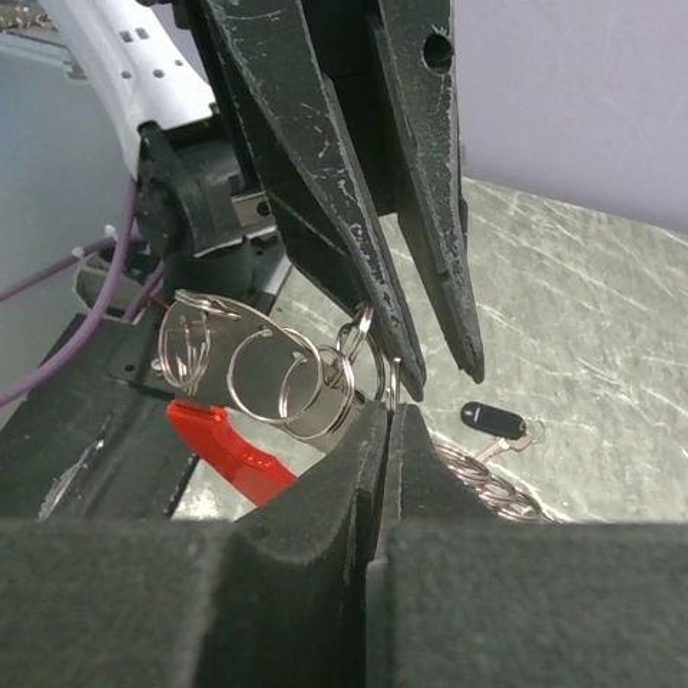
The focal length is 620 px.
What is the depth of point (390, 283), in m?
0.152
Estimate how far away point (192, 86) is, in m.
0.389
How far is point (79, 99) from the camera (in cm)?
62.6
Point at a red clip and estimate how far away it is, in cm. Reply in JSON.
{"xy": [254, 472], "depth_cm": 17.1}
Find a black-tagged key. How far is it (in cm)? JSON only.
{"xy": [486, 419], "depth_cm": 45.9}
